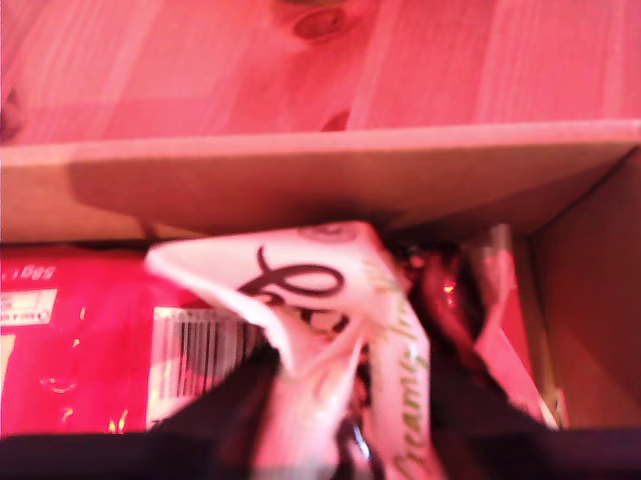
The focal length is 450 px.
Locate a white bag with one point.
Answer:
(331,299)

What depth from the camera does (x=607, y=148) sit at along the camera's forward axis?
9.9 centimetres

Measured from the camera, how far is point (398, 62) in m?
0.178

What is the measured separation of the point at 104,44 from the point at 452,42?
141 millimetres

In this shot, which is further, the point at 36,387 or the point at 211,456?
the point at 36,387

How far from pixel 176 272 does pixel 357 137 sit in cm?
5.0

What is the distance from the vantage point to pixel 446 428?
87mm

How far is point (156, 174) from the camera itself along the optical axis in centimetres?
10.9

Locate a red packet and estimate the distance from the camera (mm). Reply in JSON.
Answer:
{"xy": [80, 339], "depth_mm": 117}

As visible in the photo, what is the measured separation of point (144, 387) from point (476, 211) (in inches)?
3.98

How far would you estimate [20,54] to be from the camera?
0.188 meters

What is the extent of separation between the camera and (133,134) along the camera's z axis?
0.174 m

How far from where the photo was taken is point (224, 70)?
0.592 ft

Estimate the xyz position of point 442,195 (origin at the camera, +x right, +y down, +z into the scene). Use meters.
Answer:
(0.031, -0.013, 0.121)

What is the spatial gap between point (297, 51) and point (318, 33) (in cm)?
1.2

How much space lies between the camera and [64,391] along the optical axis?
0.373ft

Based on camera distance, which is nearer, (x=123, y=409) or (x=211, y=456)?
(x=211, y=456)

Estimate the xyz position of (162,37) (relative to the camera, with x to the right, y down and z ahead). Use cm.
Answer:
(-6.7, -8.5, 18.6)

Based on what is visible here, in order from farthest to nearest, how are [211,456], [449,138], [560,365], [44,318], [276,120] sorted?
[276,120] → [560,365] → [44,318] → [449,138] → [211,456]
